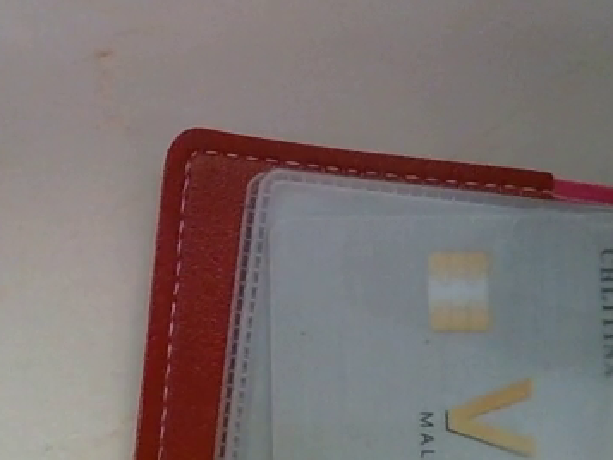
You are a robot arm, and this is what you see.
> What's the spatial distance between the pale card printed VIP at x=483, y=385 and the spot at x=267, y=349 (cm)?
About 3.0 cm apart.
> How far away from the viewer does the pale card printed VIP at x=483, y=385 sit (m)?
About 0.095 m.
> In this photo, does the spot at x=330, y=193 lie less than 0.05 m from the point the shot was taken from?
No
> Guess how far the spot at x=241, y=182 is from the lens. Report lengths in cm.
It's roughly 9.8 cm from the lens.
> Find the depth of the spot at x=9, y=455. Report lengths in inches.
The spot at x=9, y=455 sits about 3.7 in away.
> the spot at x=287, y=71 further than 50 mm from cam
Yes
